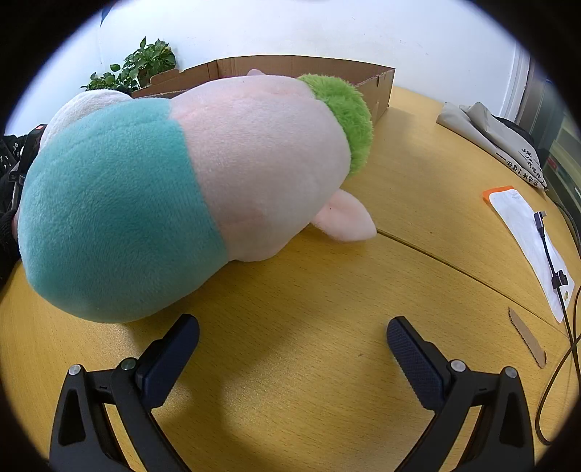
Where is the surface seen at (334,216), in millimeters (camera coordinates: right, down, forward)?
(27, -22, 137)

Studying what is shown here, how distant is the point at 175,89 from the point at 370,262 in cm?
53.7

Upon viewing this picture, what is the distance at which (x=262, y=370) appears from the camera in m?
0.10

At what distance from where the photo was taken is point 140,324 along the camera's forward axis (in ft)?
0.37

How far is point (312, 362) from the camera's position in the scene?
0.346 ft

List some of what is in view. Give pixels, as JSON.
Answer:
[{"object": "potted plant", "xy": [142, 65]}, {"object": "box", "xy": [378, 87]}, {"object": "cable", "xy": [556, 283]}, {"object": "folded grey cloth", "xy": [490, 134]}, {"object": "cardboard scrap", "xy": [527, 338]}]

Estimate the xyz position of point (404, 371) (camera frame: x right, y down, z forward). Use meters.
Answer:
(0.053, 0.056, 0.084)

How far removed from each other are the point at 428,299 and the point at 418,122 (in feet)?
1.24

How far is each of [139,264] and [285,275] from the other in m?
0.09

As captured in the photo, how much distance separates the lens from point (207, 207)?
0.07 m

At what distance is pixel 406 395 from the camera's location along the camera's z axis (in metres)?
0.09

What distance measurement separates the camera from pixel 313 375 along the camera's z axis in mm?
102

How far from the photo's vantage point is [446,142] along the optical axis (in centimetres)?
28.4

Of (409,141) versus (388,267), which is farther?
(409,141)

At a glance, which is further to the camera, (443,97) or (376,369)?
(443,97)

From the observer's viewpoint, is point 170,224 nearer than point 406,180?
Yes

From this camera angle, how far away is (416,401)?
88mm

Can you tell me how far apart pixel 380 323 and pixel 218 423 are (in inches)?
4.14
